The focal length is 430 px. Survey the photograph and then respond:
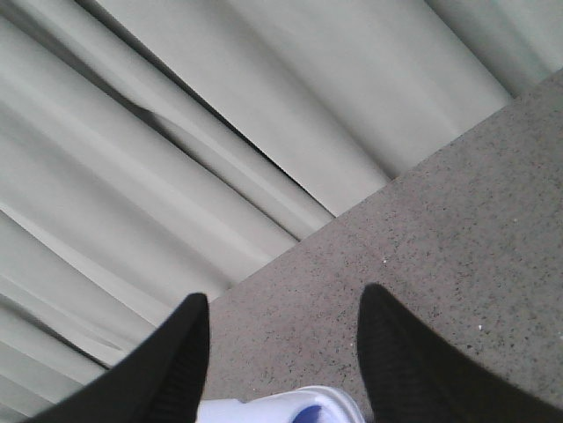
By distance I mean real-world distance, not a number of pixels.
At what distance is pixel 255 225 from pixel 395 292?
0.952ft

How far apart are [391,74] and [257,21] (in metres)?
0.17

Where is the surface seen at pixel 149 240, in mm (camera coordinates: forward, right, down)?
(727, -227, 63)

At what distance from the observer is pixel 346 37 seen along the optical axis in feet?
1.63

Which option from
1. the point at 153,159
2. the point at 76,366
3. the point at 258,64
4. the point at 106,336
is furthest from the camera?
the point at 76,366

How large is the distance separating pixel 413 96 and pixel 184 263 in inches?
18.36

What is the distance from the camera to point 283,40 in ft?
1.70

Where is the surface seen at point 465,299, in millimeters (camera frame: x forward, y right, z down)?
(357, 149, 79)

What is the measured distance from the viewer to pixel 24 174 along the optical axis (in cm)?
66.6

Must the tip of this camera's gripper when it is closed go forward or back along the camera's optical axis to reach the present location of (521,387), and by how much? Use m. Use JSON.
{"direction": "forward", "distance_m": 0.160}

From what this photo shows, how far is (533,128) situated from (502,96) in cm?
7.2

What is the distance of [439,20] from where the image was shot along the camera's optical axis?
17.92 inches

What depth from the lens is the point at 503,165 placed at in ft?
1.42

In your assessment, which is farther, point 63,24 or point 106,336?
point 106,336

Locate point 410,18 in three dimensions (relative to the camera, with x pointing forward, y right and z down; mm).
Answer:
(456, 132, -192)

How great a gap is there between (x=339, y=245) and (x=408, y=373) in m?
0.50

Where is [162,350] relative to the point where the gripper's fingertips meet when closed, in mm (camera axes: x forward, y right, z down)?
(-34, -24, -4)

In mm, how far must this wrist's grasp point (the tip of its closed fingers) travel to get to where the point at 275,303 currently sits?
493

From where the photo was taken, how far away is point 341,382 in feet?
1.32

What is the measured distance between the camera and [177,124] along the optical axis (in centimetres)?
59.1

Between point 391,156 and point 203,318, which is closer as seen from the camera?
point 203,318

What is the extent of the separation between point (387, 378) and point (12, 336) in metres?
1.15

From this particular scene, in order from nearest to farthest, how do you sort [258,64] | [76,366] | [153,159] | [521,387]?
[521,387] < [258,64] < [153,159] < [76,366]

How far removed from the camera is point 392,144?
56.4 cm

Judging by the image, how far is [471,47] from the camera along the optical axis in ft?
1.56

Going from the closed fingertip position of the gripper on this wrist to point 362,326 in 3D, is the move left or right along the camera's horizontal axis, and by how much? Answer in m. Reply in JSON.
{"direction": "right", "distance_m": 0.019}

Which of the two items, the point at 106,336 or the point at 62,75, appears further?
the point at 106,336
